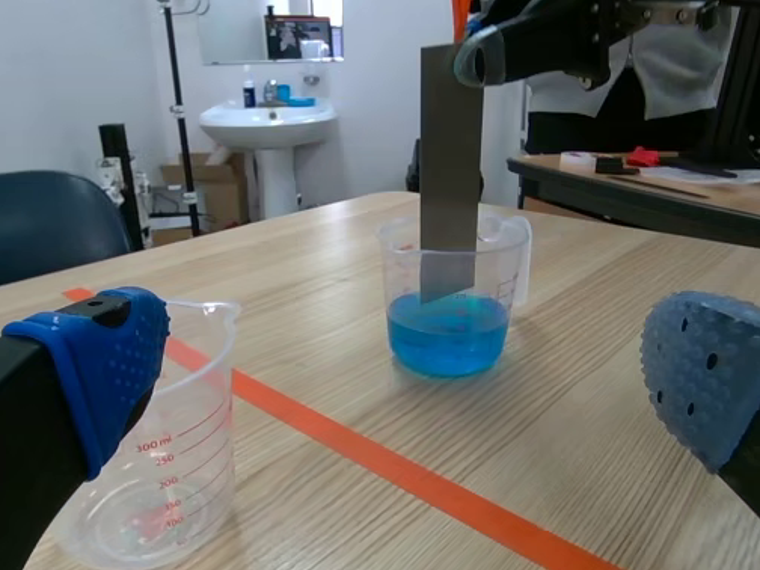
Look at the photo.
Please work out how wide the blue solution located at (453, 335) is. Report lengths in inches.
About 2.9 inches
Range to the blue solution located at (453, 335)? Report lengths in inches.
About 14.0 inches
